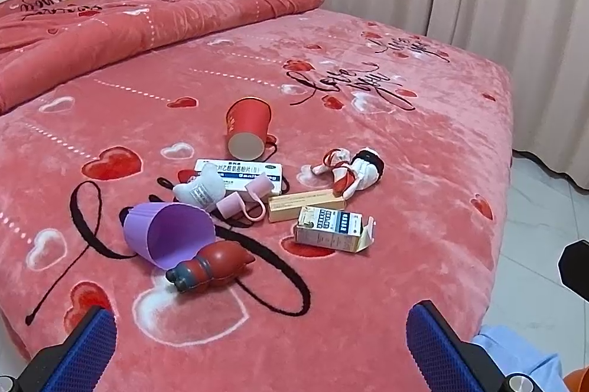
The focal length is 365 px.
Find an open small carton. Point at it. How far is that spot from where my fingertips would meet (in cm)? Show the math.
Where the fingertips would meet: pixel (258, 307), depth ≈ 13.1 cm
Open small carton: pixel (330, 227), depth ≈ 37.4 cm
Forward = object depth - fingertip depth = 37.4 - 13.1 = 24.3 cm
Right of the fingertips ≈ 7.6 cm
Down from the fingertips ≈ -1.9 cm
Distance = √(forward² + right² + down²) = √(24.3² + 7.6² + (-1.9)²) = 25.5 cm
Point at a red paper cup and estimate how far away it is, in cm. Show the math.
Pixel: (248, 127)
Opposite edges: (226, 130), (268, 128)
Apparent span = √((268 - 226)² + (130 - 128)²) = 42 px
Physical span ≈ 5.9 cm
Distance from the camera = focal length × physical span / apparent span = 365 × 5.9 / 42 = 51.3 cm
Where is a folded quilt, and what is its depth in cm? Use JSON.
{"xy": [120, 44], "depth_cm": 86.6}
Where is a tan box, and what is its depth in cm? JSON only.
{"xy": [300, 199], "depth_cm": 42.7}
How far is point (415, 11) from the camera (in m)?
1.591
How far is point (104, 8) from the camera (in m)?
1.128
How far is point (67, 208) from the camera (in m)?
0.421
